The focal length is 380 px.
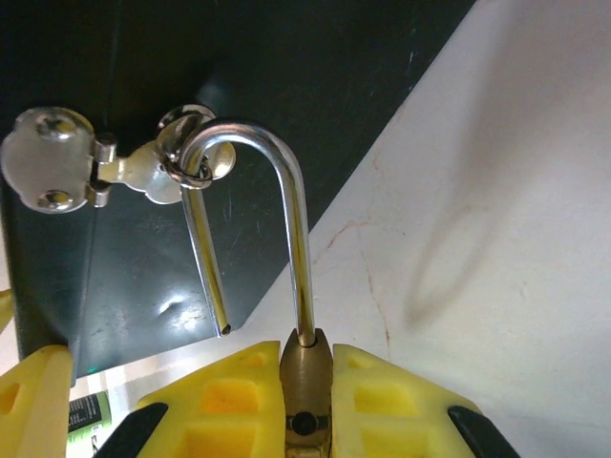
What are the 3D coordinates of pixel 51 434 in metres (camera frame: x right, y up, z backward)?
(-0.063, -0.052, -0.093)

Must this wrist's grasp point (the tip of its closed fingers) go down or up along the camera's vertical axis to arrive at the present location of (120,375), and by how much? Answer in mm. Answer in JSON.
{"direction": "down", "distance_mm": 131}

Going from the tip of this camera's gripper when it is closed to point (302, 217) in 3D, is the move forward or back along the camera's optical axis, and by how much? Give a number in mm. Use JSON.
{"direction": "back", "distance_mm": 24}

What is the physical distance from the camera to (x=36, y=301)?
0.09 meters

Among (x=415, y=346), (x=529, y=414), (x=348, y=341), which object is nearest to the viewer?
(x=529, y=414)

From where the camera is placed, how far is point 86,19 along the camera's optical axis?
0.153ft

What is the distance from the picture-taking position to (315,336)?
82 mm

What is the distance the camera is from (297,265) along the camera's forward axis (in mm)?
75

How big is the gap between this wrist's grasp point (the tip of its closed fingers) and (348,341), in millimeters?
34

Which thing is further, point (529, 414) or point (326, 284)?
point (326, 284)

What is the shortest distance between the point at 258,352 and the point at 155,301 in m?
0.04

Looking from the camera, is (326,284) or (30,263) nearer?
(30,263)

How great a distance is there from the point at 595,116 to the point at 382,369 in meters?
0.06

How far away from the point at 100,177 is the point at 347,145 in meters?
0.06

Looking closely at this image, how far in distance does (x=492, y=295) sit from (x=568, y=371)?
2.0cm

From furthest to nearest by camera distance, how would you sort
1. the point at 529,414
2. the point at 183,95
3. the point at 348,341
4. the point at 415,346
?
1. the point at 348,341
2. the point at 415,346
3. the point at 529,414
4. the point at 183,95

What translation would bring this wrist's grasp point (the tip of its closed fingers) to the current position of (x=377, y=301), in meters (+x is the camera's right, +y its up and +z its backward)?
(0.021, 0.012, -0.019)

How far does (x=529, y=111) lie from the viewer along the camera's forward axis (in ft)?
0.25

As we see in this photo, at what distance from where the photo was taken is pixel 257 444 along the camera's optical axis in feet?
0.18

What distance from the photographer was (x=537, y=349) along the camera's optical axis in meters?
0.08

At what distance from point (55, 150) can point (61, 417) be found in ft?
0.26

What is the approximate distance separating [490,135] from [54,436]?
12.9 cm

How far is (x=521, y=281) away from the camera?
0.263ft

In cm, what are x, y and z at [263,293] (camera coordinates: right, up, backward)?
(-1.6, -2.8, -15.6)

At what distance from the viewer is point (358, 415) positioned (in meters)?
0.06

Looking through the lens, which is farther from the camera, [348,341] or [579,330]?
[348,341]

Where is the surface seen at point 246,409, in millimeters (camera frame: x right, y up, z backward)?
(-11, -35, -72)
